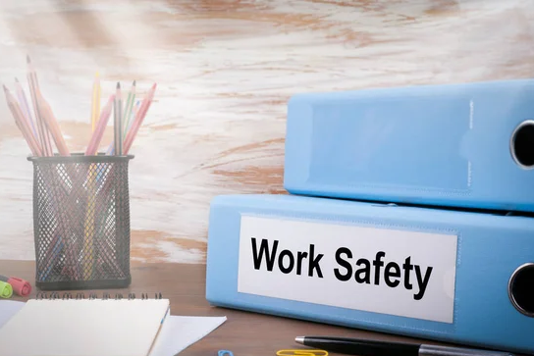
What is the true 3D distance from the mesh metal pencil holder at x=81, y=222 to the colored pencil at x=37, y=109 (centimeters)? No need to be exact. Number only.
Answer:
9
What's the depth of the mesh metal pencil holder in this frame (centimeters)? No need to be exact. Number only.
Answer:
65
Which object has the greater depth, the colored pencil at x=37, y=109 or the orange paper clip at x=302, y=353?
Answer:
colored pencil
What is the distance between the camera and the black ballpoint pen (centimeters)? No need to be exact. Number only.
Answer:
49
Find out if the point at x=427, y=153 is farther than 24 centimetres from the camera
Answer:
Yep
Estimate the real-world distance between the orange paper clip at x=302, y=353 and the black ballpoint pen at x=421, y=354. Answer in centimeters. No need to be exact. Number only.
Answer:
7
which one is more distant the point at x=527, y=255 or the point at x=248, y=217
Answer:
point at x=248, y=217
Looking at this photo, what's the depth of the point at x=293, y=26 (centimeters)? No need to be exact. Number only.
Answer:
74
